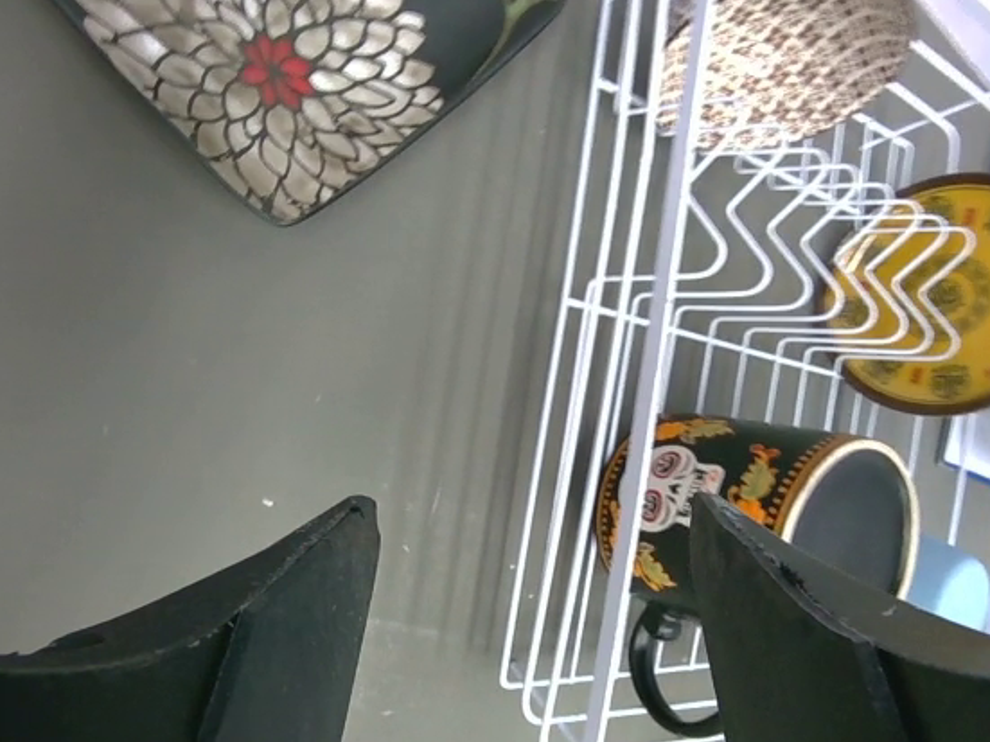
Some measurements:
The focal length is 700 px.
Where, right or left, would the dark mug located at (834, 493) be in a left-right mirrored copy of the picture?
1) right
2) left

2)

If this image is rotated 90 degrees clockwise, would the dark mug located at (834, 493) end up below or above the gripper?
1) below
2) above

1)

